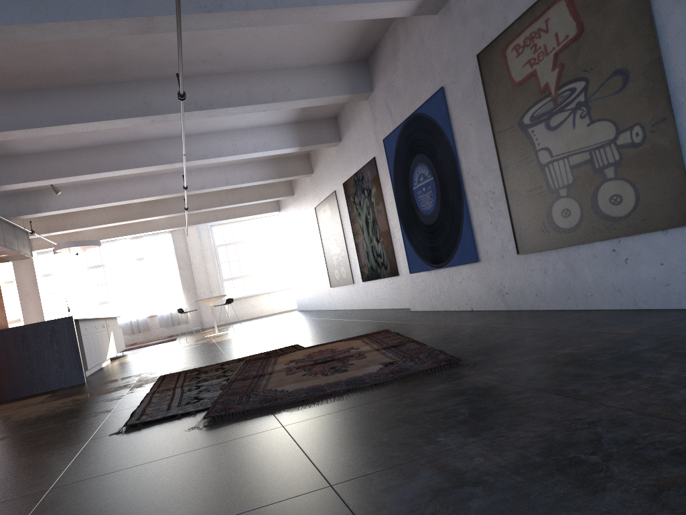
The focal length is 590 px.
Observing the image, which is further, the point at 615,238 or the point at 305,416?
the point at 615,238

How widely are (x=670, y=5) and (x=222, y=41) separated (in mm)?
5429

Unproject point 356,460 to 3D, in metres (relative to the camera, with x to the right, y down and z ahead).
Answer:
(-0.04, 0.72, 2.24)

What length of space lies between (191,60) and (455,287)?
4628mm

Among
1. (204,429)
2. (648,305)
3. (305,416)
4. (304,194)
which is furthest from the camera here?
(304,194)

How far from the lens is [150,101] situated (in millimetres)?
8282

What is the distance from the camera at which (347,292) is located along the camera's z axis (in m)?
13.9

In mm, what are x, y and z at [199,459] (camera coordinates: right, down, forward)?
(-778, 871, 2744)

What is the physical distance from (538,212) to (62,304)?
17262 mm

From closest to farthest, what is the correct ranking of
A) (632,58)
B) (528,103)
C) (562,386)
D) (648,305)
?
(562,386)
(632,58)
(648,305)
(528,103)

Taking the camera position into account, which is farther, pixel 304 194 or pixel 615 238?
pixel 304 194

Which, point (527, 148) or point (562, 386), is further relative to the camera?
point (527, 148)

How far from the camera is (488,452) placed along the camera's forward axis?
6.64 ft

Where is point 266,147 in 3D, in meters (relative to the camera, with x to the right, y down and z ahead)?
(-2.00, -2.40, 11.61)

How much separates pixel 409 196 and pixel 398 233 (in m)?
0.90

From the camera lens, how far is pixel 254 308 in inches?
895

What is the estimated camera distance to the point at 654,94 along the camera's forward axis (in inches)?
161

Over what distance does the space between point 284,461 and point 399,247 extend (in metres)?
7.12

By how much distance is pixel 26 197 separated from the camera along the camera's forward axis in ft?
42.6

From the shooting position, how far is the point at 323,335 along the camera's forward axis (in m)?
8.15

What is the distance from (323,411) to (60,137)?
877cm

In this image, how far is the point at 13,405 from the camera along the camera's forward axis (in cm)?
719

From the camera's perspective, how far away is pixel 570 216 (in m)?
5.21
